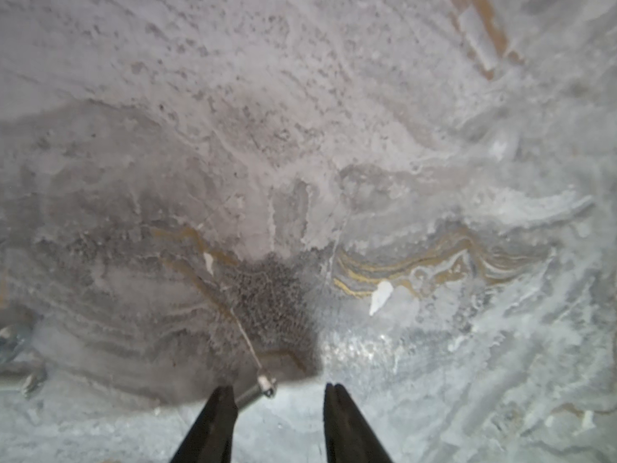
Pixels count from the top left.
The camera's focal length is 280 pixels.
Depth to the grey marble-patterned desktop at (318, 108), please. [centimeters] Tell me briefly.
Answer:
Depth: 8.8cm.
Please identify which of pixel (451, 378) and pixel (299, 117) is nearest the camera. Answer in a sentence.
Answer:
It's pixel (299, 117).
How far into the scene is the tiny silvery metal screws at (268, 389), counting from the camera in centimeters? Answer in a sentence.
Answer:
I'd estimate 10.1cm.
pixel (595, 240) or pixel (310, 265) nearer to camera
Answer in a sentence.
Answer:
The closer one is pixel (310, 265).
At what distance from the camera does pixel (63, 356) appear in centimeters? Answer in a sentence.
Answer:
The depth is 8.3cm.
Compute the norm of the vector from pixel (118, 170) to pixel (299, 117). [centimeters] Answer in a sentence.
Answer:
My estimate is 5.6cm.
What is the distance between the grey marble-patterned desktop at (318, 108) and the tiny silvery metal screws at (268, 389), measured point to point in centimeters? Tell me briefly.
Answer:
approx 9.2cm
camera to pixel (118, 170) distance pls
[centimeters] Tell me briefly.
Answer:
Roughly 7.8cm.
